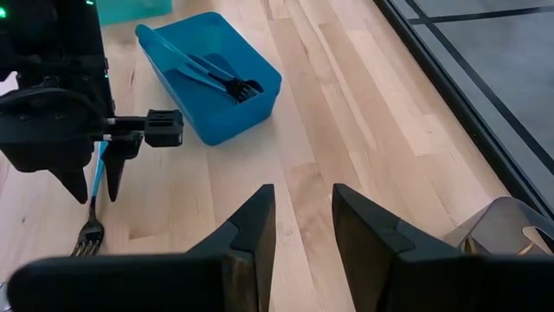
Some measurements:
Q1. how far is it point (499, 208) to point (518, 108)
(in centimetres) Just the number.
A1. 187.0

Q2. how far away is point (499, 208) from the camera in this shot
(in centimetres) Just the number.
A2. 27.5

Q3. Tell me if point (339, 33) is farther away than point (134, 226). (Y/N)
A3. Y

